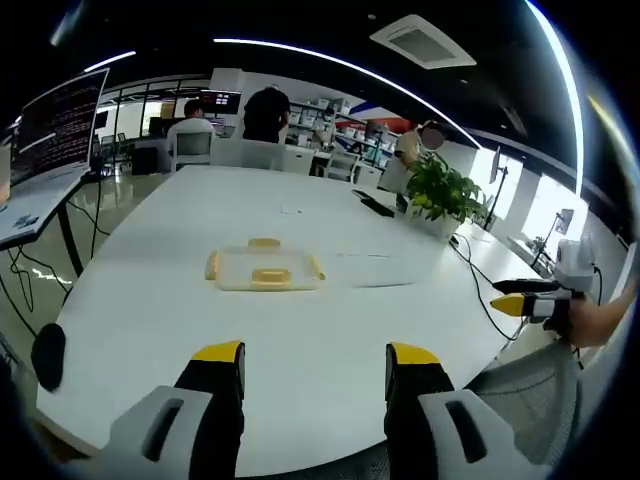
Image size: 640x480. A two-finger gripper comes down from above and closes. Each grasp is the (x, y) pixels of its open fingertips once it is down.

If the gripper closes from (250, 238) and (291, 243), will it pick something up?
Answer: No

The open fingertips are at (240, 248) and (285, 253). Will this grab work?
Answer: Yes

